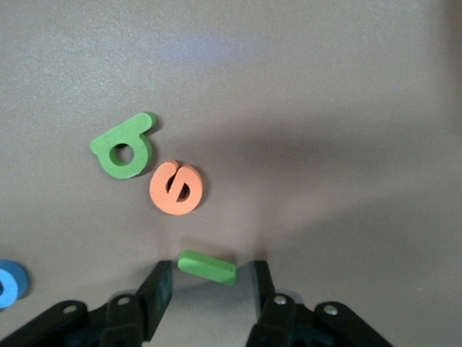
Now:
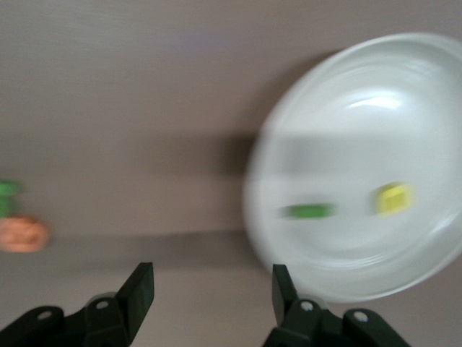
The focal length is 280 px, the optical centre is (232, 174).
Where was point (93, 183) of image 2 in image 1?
[251, 90]
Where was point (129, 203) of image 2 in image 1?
[306, 109]
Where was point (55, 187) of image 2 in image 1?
[201, 110]
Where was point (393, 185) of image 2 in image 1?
out of view
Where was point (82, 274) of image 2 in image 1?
[257, 237]
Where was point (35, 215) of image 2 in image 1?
[181, 161]
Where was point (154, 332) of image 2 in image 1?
[369, 309]
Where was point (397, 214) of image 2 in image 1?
out of view
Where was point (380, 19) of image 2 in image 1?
out of view
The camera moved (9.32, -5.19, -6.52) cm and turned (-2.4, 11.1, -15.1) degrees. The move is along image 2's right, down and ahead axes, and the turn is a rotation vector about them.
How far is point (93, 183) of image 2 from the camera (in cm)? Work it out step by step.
Same point in image 1: (251, 90)
Lens distortion: small
Without the rotation = (251, 90) rotated by (2.4, -11.1, 15.1) degrees = (220, 78)
Parallax in x = 220 − 93 = 127 px
Pixels from centre = 220 − 232 = -12 px
Depth = (focal length × move right − pixels from centre × move ahead) ÷ parallax = (280 × 9.32 − (-12) × (-6.52)) ÷ 127 = (2609.6 − 78.24) ÷ 127 = 2531.36 ÷ 127 = 19.9 cm
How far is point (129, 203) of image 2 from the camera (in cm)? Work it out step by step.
Same point in image 1: (306, 109)
Lens distortion: small
Without the rotation = (306, 109) rotated by (2.4, -11.1, 15.1) degrees = (266, 113)
Parallax in x = 266 − 129 = 137 px
Pixels from centre = 266 − 232 = 34 px
Depth = (focal length × move right − pixels from centre × move ahead) ÷ parallax = (280 × 9.32 − 34 × (-6.52)) ÷ 137 = (2609.6 − (-221.68)) ÷ 137 = 2831.28 ÷ 137 = 20.7 cm
